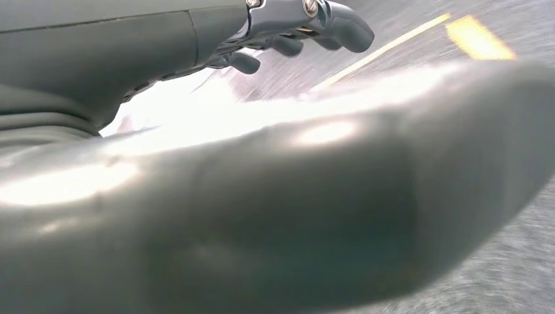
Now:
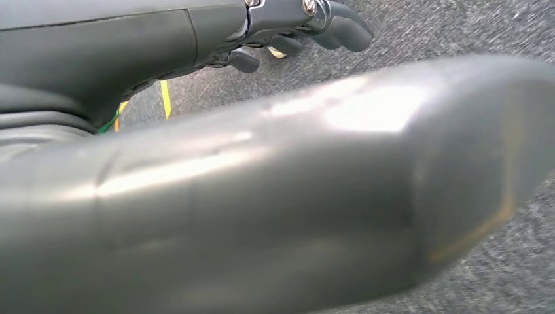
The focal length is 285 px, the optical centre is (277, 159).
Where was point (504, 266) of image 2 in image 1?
out of view
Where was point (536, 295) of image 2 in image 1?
out of view
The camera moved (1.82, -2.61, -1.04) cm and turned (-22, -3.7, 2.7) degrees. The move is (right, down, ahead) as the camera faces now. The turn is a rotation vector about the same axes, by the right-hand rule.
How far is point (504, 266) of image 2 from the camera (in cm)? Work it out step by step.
Same point in image 1: out of view, so can't triangulate
Estimated depth ≈ 31.5 cm
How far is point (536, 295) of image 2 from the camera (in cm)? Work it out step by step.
Same point in image 1: out of view, so can't triangulate
Estimated depth ≈ 29.5 cm
